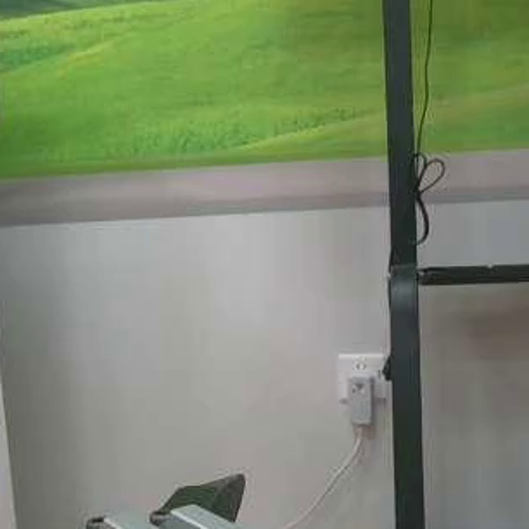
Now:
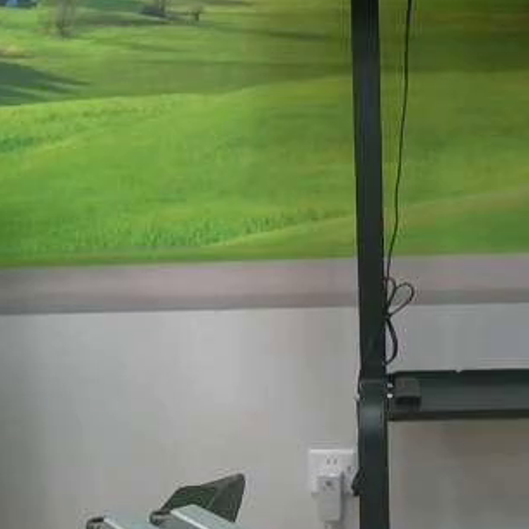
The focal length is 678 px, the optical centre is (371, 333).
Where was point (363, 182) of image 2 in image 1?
[393, 63]
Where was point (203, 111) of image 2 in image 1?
[232, 13]
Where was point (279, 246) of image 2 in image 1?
[307, 146]
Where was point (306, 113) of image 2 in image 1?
[334, 11]
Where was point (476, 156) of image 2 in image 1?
[505, 49]
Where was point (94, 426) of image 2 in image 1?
[123, 335]
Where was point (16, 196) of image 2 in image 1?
[48, 104]
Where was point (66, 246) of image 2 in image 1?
[97, 153]
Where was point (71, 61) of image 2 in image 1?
out of view
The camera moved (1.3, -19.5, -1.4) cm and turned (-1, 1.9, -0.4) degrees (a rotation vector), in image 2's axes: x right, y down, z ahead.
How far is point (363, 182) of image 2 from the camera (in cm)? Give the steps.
In image 1: (393, 63)
Lens distortion: small
Without the rotation = (393, 63) rotated by (1, -1.9, 0.4) degrees = (373, 49)
Shift in y = 49 - 182 = -133 px
Pixels from centre = 49 - 333 = -284 px
Depth = (focal length * move down - pixels from centre * move ahead) / shift = (678 * (-19.5) - (-284) * (-1.4)) / (-133) = (-13221 - 397.6) / (-133) = -13618.6 / (-133) = 102.4 cm
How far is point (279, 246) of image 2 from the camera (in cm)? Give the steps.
In image 1: (307, 146)
Lens distortion: small
Without the rotation = (307, 146) rotated by (1, -1.9, 0.4) degrees = (285, 132)
Shift in y = 132 - 246 = -114 px
Pixels from centre = 132 - 333 = -201 px
Depth = (focal length * move down - pixels from centre * move ahead) / shift = (678 * (-19.5) - (-201) * (-1.4)) / (-114) = (-13221 - 281.4) / (-114) = -13502.4 / (-114) = 118.4 cm
